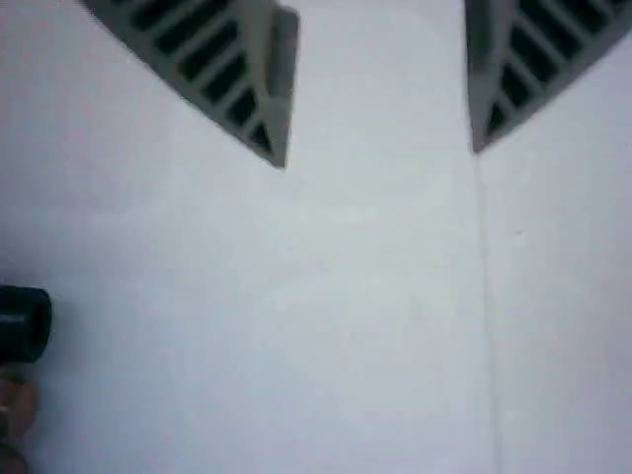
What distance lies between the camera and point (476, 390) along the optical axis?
244 millimetres

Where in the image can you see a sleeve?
(20, 320)

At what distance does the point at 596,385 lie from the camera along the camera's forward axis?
243 millimetres

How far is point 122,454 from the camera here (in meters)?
0.249

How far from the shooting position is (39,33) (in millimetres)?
240

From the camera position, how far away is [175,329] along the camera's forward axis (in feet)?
0.805

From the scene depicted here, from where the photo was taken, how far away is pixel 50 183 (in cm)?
24.3

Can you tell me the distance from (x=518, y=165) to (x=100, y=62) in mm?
229

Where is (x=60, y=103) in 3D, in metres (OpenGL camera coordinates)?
(-0.131, 0.069, -0.241)

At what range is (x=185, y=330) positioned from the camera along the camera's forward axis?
9.66 inches

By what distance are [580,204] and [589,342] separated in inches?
2.91

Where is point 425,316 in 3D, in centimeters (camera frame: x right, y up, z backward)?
(6.5, -4.6, -24.3)

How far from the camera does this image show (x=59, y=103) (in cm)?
24.1

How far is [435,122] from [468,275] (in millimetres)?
83

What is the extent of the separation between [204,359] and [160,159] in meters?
0.111
